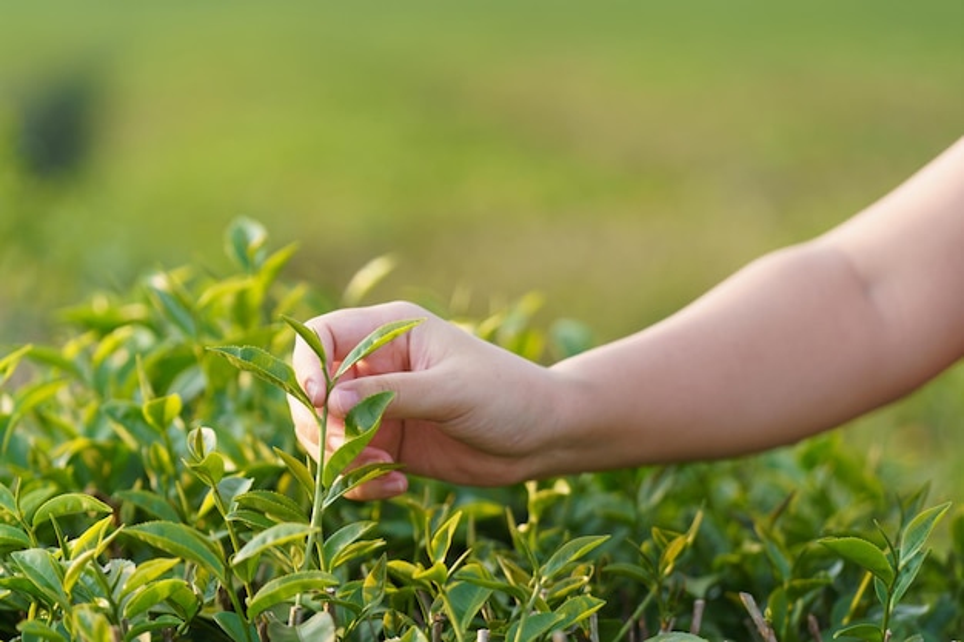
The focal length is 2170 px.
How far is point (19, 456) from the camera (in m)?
1.477
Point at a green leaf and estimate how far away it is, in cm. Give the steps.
Location: (264, 368)
Endpoints: (210, 347), (313, 405)
Size in pixels = √((313 - 210)² + (405 - 347)²) = 118 px
Actual size ≈ 6.6 cm
Distance = focal length × actual size / size in pixels = 2170 × 6.6 / 118 = 121.4 cm
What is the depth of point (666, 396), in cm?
152.2
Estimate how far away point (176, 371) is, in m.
1.590
